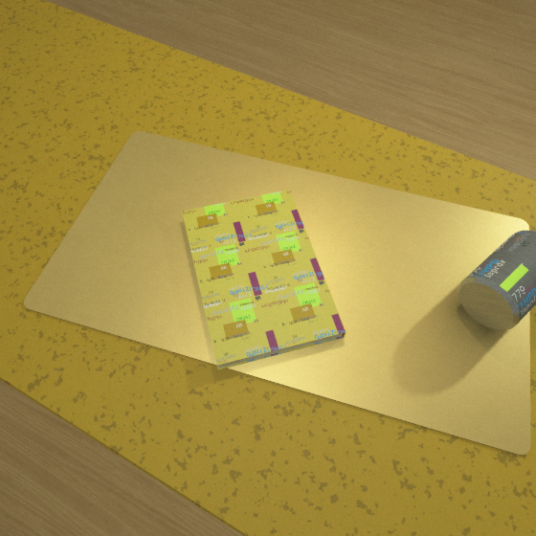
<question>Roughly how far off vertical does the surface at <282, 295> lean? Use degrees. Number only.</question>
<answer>90</answer>
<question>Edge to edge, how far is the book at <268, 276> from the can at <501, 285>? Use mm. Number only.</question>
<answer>146</answer>
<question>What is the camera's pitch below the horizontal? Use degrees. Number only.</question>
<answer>59</answer>
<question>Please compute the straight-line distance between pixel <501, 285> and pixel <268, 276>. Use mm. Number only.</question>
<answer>261</answer>
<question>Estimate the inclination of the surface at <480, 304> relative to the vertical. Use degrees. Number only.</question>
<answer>0</answer>
